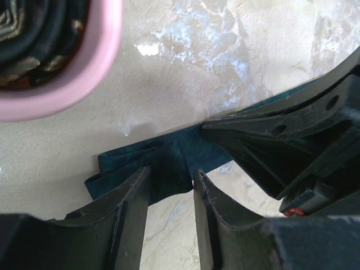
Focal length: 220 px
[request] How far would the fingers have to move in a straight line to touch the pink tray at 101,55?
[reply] around 0.099 metres
